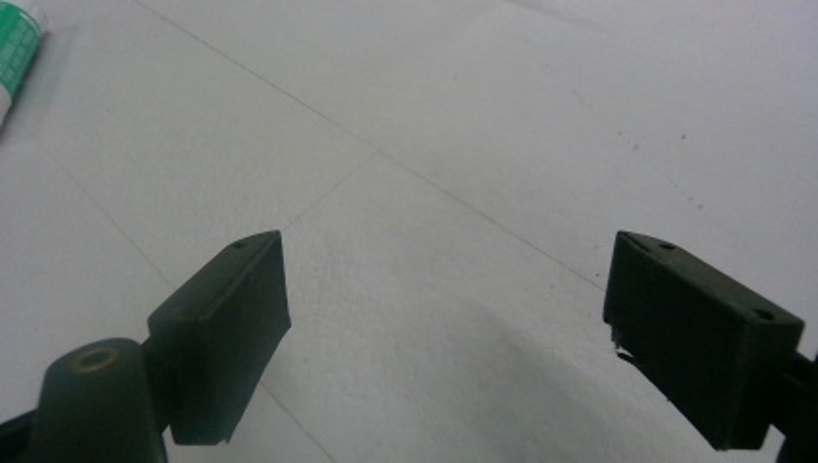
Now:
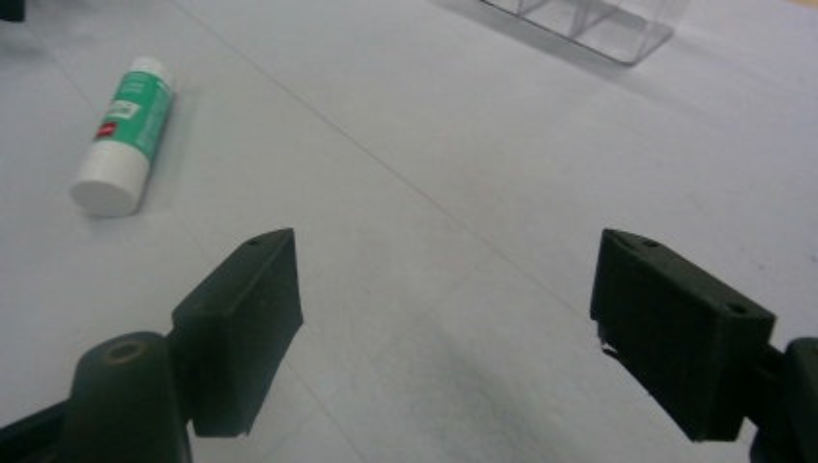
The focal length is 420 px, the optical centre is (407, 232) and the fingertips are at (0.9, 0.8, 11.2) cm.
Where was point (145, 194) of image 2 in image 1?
[5, 127]
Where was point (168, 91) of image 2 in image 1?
[36, 25]
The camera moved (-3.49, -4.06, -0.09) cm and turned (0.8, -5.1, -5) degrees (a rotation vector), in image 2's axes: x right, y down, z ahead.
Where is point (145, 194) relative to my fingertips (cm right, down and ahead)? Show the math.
Same point in image 1: (5, 127)
Lens distortion: small
Without the rotation = (5, 127) rotated by (-0.8, 5.1, 5) degrees = (82, 110)
Disparity in y = 110 - 194 = -84 px
Pixels from centre = 110 - 232 = -122 px
Depth = (focal length * move down - pixels from centre * move ahead) / disparity = (420 * (-4.06) - (-122) * (-0.09)) / (-84) = (-1705.2 - 10.98) / (-84) = -1716.18 / (-84) = 20.4 cm
Right of the camera = (x - centre x) * depth / focal length = (145 - 407) * 20.4 / 420 = -12.7 cm
Down from the camera = (y - centre y) * depth / focal length = (194 - 232) * 20.4 / 420 = -1.8 cm
Offset = (right, down, depth) - fingertips = (-12.7, -1.8, 20.4) - (0.9, 0.8, 11.2) = (-13.6, -2.6, 9.2) cm
If I closed now, would that point be between the fingertips? no
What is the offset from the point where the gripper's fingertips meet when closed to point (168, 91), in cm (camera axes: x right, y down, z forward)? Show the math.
Same point in image 1: (36, 25)
Lens distortion: small
Without the rotation = (36, 25) rotated by (-0.8, 5.1, 5) degrees = (117, 18)
Disparity in y = 18 - 91 = -73 px
Pixels from centre = 18 - 232 = -214 px
Depth = (focal length * move down - pixels from centre * move ahead) / disparity = (420 * (-4.06) - (-214) * (-0.09)) / (-73) = (-1705.2 - 19.26) / (-73) = -1724.46 / (-73) = 23.6 cm
Right of the camera = (x - centre x) * depth / focal length = (168 - 407) * 23.6 / 420 = -13.4 cm
Down from the camera = (y - centre y) * depth / focal length = (91 - 232) * 23.6 / 420 = -7.9 cm
Offset = (right, down, depth) - fingertips = (-13.4, -7.9, 23.6) - (0.9, 0.8, 11.2) = (-14.3, -8.7, 12.4) cm
If I closed now, would that point be between the fingertips? no
